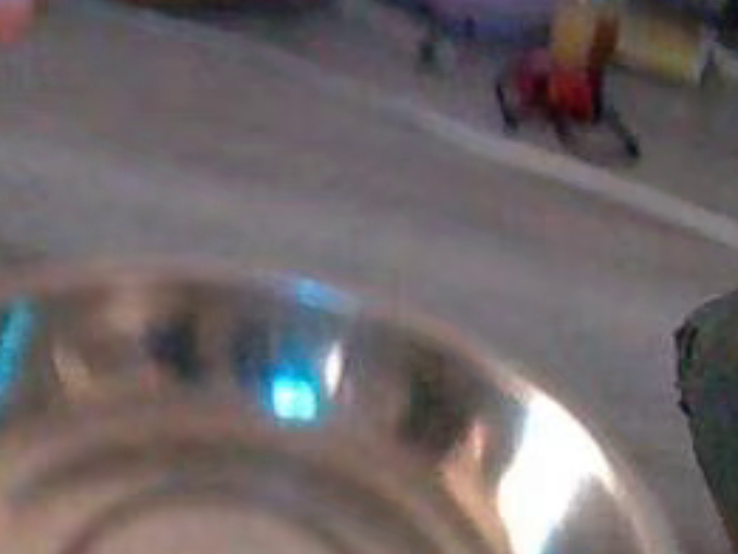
What distance is point x=162, y=349 from the camera at?
(A) 321 millimetres
(B) 461 millimetres
(C) 223 millimetres
(D) 662 millimetres
(C) 223 millimetres
I need to know which is nearer the camera, point x=620, y=233 or point x=521, y=442.
(A) point x=620, y=233
(B) point x=521, y=442
(B) point x=521, y=442
Need depth of point x=697, y=219 from the camera.
(A) 396 millimetres
(B) 224 millimetres
(C) 127 millimetres
(D) 700 millimetres
(A) 396 millimetres
How far from the camera would you say point x=581, y=179 is?
(A) 407 millimetres
(B) 290 millimetres
(C) 207 millimetres
(A) 407 millimetres
How much distance separates the camera from point x=49, y=513?
(A) 200 millimetres
(B) 334 millimetres
(C) 119 millimetres
(A) 200 millimetres
Estimate the distance from the camera to point x=620, y=204.
(A) 829 millimetres
(B) 395 millimetres
(B) 395 millimetres
Now find how far point x=581, y=179 is from point x=49, y=513.
(A) 256 millimetres
(B) 432 millimetres
(A) 256 millimetres
